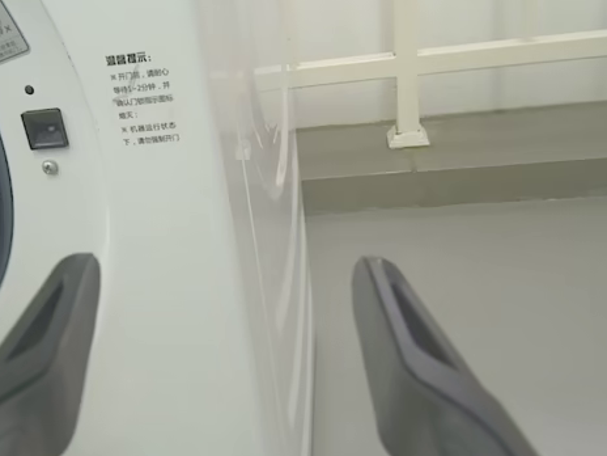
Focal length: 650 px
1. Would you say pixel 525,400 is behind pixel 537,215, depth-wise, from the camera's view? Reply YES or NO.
NO.
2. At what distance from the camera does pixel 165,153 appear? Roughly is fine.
13 in, roughly.
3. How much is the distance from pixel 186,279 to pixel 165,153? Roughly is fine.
roughly 3 in
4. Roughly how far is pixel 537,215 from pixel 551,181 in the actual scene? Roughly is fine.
Around 3 in, point to point.
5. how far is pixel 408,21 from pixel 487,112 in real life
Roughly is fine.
Approximately 11 in.
